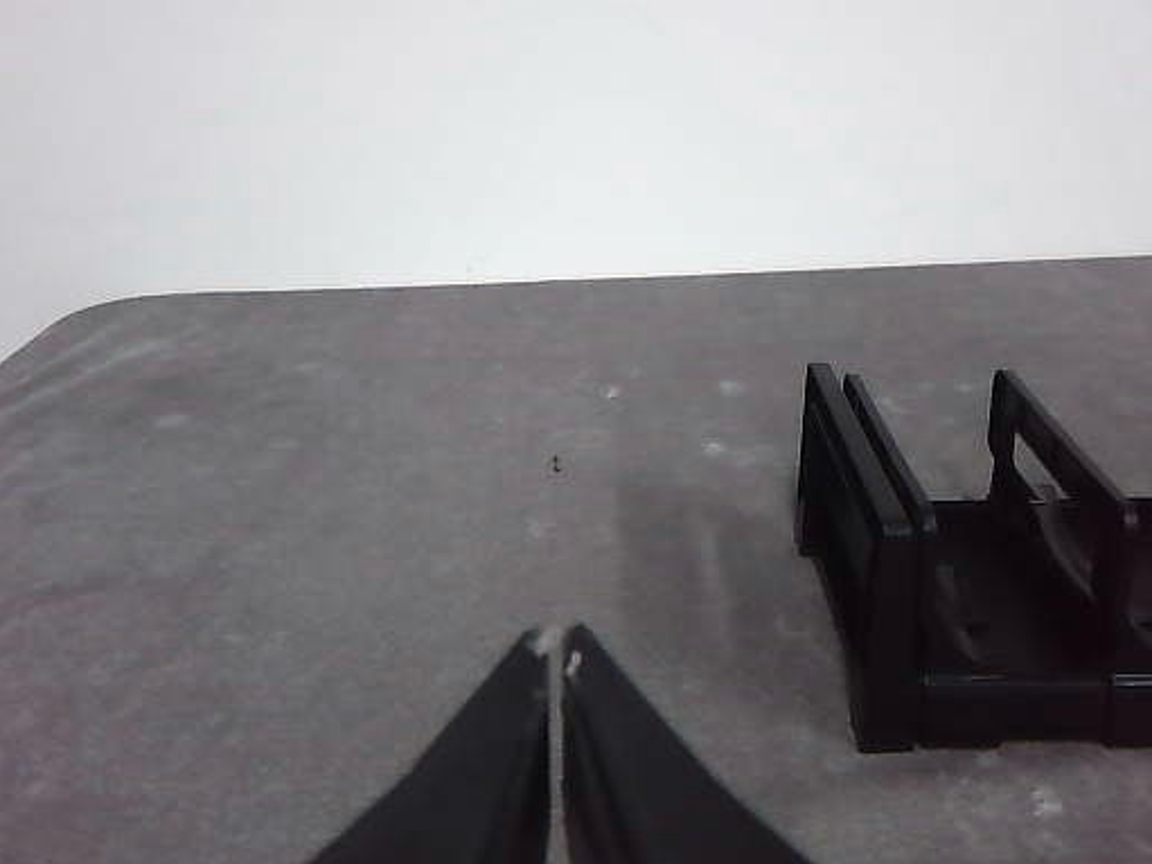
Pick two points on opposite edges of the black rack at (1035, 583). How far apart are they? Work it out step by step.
Physical size ≈ 12.1 cm
Edges: (1026, 386), (1026, 738)
Size in pixels = 738 - 386 = 352 px
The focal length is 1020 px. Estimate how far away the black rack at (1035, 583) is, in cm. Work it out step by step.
Depth = focal length · physical size / size in pixels = 1020 · 12.1 / 352 = 35.1 cm
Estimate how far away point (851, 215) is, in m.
0.718
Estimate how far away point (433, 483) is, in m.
0.471
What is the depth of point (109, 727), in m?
0.332
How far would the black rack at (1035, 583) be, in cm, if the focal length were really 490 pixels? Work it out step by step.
Depth = focal length · physical size / size in pixels = 490 · 12.1 / 352 = 16.8 cm
